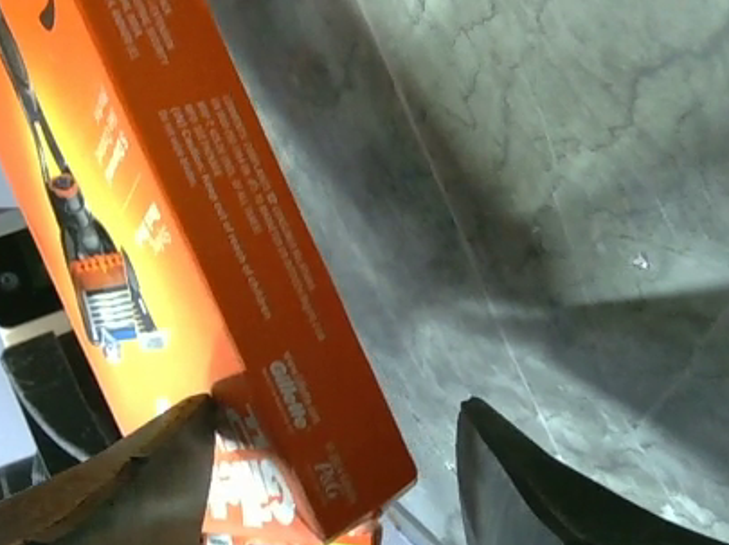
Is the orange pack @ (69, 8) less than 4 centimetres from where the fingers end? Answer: no
